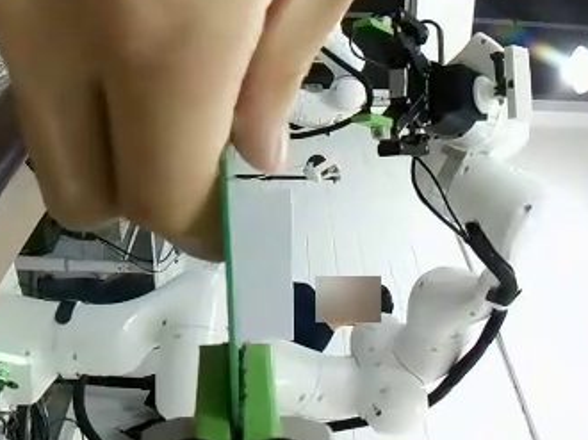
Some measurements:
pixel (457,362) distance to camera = 0.946 meters
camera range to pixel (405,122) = 0.627 meters
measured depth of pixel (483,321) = 0.878 meters
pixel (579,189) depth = 4.636 meters
